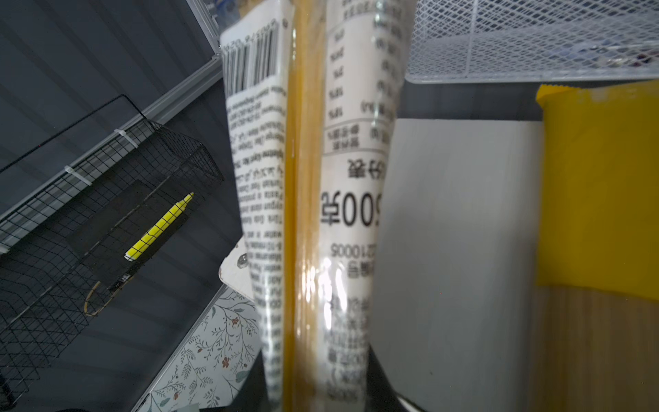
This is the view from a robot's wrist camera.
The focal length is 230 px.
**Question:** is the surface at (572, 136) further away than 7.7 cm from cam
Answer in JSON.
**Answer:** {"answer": true}

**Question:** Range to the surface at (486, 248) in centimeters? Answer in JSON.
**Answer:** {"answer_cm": 13.2}

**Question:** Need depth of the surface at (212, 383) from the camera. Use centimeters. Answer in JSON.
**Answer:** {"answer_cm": 47.0}

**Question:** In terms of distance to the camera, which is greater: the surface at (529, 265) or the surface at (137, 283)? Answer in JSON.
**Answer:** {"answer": "surface at (137, 283)"}

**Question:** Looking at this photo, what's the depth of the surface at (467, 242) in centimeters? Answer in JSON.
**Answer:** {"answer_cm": 13.7}

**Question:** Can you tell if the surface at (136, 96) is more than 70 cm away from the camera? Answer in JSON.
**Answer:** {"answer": false}

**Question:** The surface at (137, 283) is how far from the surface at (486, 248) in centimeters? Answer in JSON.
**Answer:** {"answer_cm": 61.2}

